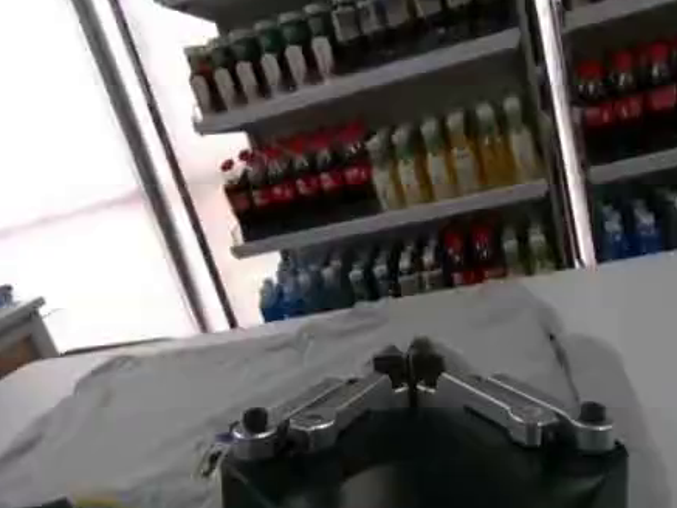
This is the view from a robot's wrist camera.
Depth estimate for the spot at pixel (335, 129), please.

141.0 centimetres

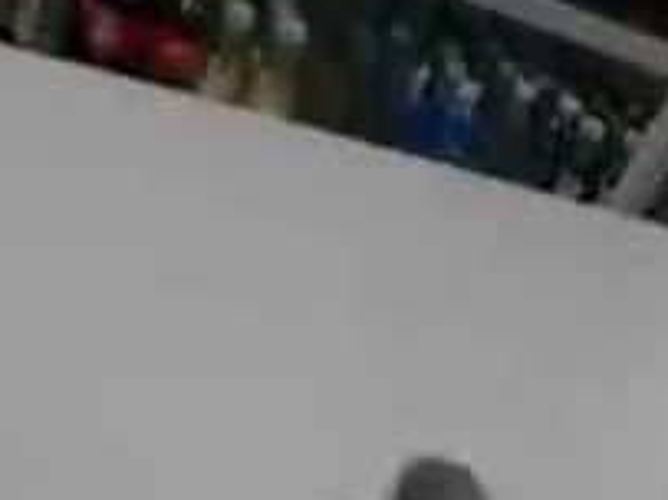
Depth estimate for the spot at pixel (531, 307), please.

54.8 centimetres

